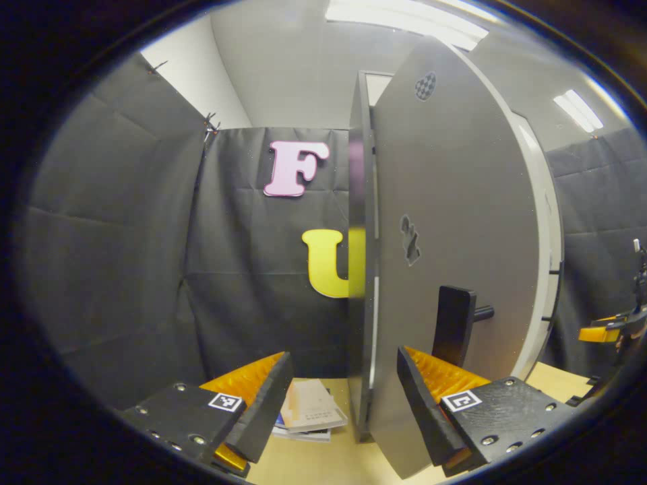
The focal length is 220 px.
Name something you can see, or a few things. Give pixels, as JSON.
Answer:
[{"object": "light wooden desk", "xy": [339, 465]}]

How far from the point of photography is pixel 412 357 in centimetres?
11.4

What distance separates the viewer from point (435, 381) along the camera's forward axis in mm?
79

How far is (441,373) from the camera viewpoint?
85 mm

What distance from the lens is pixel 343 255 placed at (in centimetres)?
56.1

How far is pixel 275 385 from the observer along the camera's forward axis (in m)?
0.09

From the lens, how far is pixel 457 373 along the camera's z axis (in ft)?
0.26

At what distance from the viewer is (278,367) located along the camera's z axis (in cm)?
10.8
